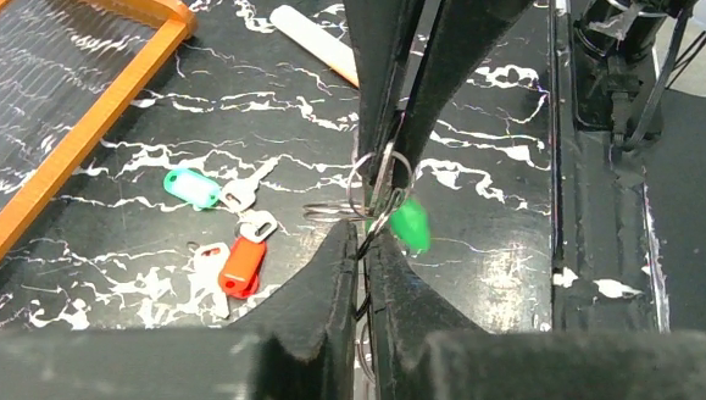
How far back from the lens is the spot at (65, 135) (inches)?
16.8 inches

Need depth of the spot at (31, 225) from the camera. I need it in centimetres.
39.6 centimetres

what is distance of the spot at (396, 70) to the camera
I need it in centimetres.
12.1 centimetres

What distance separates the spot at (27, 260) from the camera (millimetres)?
384 millimetres

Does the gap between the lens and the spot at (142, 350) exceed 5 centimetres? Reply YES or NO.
NO

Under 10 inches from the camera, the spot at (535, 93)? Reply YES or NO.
NO

